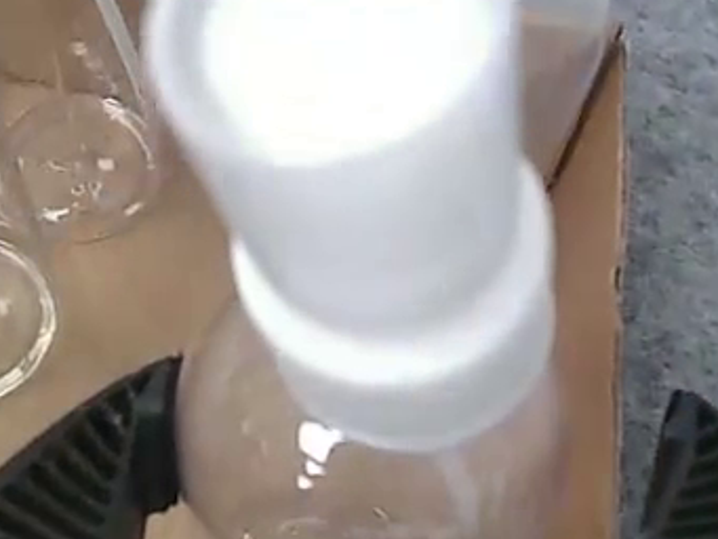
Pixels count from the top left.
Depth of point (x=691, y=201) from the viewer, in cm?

approx. 26.1cm

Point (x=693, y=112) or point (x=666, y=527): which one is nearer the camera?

point (x=666, y=527)

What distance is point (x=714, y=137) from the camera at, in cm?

approx. 27.0cm

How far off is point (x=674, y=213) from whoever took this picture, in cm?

approx. 25.9cm

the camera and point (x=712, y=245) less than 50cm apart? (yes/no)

yes

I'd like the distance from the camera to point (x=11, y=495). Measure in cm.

approx. 9.0cm

